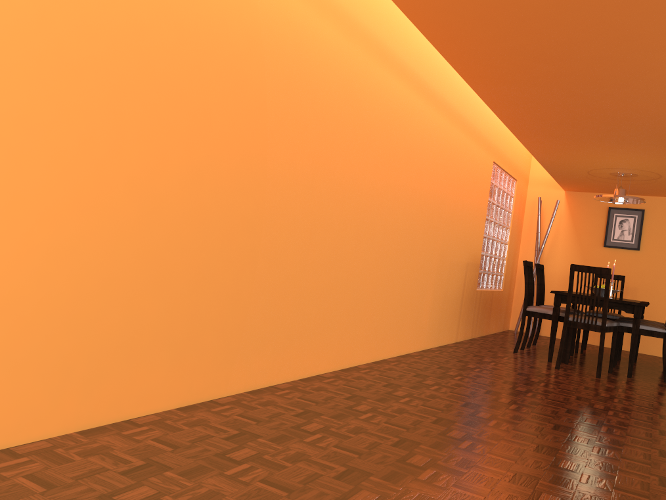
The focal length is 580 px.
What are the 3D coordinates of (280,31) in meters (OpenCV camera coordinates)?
(-0.22, -0.92, 2.46)

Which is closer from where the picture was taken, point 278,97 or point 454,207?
point 278,97

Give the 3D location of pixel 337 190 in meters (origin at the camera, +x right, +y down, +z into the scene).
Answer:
(0.03, -0.31, 3.04)

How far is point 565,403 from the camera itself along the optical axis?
10.5 ft

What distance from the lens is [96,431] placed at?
6.00ft

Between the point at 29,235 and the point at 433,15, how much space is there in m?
1.82

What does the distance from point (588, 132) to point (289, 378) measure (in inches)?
108

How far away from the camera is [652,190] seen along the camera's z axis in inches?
237

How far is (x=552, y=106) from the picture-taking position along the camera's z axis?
11.7 feet

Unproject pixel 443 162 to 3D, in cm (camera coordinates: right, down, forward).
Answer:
(82, -65, 436)

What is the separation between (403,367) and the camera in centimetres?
362

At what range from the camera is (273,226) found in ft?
8.46

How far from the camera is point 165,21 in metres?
1.92

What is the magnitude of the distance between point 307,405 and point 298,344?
47 centimetres

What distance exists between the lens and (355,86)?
3070 millimetres

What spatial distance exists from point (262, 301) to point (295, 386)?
474mm

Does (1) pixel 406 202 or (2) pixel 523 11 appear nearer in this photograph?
(2) pixel 523 11

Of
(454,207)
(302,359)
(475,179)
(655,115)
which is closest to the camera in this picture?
(302,359)

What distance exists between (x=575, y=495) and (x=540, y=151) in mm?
3569

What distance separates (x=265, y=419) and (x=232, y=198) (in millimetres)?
864

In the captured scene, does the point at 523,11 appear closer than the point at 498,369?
Yes

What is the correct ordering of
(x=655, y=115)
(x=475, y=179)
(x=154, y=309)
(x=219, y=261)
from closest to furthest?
(x=154, y=309)
(x=219, y=261)
(x=655, y=115)
(x=475, y=179)

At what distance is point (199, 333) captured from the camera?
2238 mm
